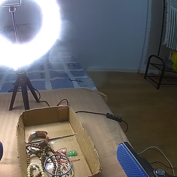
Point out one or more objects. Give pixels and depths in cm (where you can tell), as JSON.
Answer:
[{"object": "power cable", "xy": [106, 114]}, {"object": "watch", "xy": [38, 135], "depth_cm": 38.1}, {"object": "small green charm", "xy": [72, 153], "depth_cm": 34.9}, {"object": "tripod", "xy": [25, 92], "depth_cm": 44.0}, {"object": "shallow cardboard box", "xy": [87, 135], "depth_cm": 35.3}, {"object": "metal bangle", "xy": [57, 165]}]

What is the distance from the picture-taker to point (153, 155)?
29.54 inches

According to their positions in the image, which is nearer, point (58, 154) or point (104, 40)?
point (58, 154)

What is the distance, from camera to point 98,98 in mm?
655

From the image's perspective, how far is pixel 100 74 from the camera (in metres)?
1.897

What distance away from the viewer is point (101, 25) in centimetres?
169.0

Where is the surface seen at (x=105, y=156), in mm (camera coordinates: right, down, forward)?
(56, 192, 362)

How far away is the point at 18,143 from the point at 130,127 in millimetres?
871

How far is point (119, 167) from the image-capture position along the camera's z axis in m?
0.335

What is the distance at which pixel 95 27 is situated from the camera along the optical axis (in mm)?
1682

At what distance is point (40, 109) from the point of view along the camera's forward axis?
16.64 inches

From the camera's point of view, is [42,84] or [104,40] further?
[104,40]

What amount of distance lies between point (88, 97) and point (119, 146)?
537 millimetres

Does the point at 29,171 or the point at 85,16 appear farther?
the point at 85,16

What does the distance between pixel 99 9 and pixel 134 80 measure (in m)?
1.032

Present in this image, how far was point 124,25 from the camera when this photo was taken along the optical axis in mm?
1760

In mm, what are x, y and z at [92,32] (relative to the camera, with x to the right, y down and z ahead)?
(71, -730, 1710)

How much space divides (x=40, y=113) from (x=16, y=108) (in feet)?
0.506
